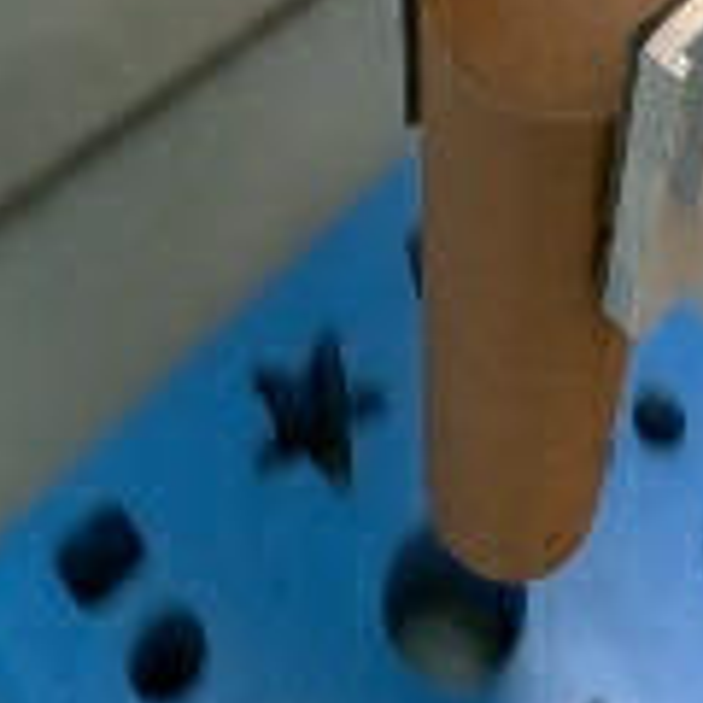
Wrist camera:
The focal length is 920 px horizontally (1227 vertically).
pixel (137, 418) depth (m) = 0.300
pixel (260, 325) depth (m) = 0.314
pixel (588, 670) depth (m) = 0.257
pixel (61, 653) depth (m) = 0.269
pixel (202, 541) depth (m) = 0.281
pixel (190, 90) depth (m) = 0.437
